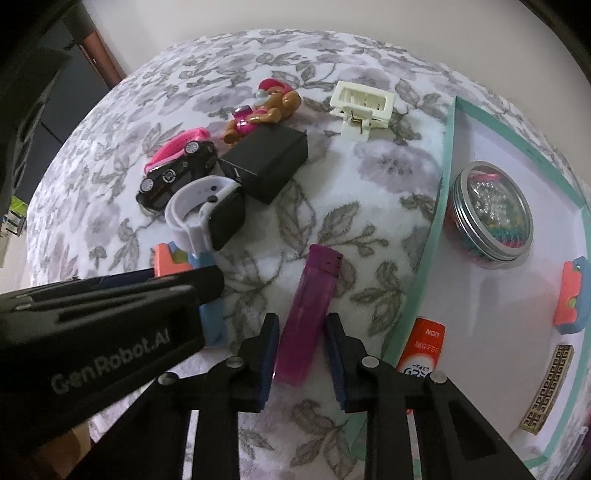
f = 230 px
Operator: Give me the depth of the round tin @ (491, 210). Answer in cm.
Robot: Maybe 10 cm.
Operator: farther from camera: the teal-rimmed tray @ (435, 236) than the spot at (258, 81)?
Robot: No.
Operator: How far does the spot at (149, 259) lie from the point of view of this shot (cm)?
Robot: I'd say 15 cm.
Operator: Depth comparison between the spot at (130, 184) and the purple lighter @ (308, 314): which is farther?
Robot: The spot at (130, 184), it's more distant.
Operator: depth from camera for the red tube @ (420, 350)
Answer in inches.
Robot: Looks like 4 in.
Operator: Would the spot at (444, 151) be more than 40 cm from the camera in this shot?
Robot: No.
